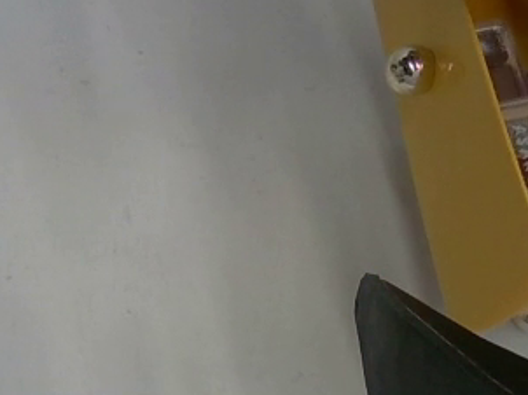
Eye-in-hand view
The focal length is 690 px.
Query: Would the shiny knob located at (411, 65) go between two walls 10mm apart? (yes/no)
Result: no
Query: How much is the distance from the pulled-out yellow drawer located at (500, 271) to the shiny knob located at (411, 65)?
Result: That's roughly 100mm.
